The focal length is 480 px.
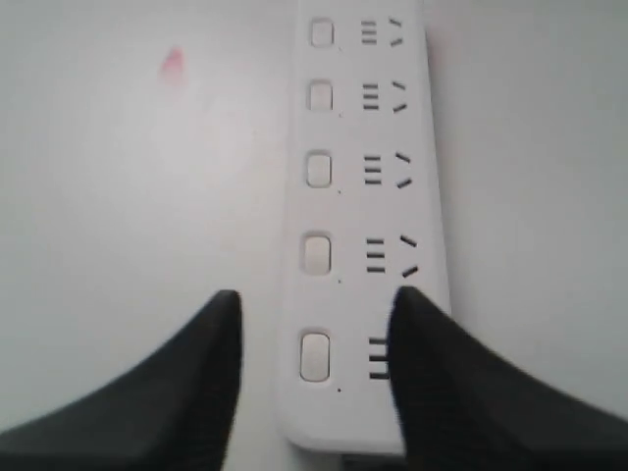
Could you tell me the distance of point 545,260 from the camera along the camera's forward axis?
222 millimetres

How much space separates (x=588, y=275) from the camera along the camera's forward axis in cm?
21.8

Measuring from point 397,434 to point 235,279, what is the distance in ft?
0.567

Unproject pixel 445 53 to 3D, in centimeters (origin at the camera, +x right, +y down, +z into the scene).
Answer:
(7.6, -9.1, 27.8)

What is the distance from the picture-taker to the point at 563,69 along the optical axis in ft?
0.878

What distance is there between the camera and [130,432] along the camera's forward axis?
60 mm

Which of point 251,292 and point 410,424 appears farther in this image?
point 251,292

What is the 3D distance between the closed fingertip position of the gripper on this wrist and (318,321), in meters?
0.068

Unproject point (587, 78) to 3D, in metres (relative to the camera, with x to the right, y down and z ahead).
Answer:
(0.148, -0.073, 0.264)

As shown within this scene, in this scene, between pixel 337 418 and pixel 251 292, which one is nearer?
pixel 337 418

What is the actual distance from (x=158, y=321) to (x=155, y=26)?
0.600 ft

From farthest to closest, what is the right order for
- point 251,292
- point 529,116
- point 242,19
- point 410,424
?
point 242,19
point 529,116
point 251,292
point 410,424

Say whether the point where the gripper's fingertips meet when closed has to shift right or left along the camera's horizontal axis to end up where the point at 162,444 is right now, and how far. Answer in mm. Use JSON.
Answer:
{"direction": "left", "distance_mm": 19}

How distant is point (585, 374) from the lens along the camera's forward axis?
0.201m

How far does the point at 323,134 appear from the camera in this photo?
222 mm

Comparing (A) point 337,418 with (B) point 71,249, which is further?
(B) point 71,249

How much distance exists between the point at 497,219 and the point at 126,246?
0.180 meters

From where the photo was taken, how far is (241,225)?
23.8 cm

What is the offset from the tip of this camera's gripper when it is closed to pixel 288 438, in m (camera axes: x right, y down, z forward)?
(-0.010, 0.048, 0.053)

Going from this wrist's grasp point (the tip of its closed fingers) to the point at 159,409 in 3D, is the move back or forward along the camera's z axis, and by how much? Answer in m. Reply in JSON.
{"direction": "back", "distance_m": 0.053}

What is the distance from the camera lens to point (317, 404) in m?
0.175

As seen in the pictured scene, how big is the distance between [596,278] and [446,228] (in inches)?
2.65

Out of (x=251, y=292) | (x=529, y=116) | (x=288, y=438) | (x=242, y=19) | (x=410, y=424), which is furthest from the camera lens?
(x=242, y=19)

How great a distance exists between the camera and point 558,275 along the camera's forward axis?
21.9cm

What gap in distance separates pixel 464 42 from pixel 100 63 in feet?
0.699

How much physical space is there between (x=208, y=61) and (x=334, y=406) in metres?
0.205

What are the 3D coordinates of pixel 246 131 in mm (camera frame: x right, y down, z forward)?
(-36, -44, 261)
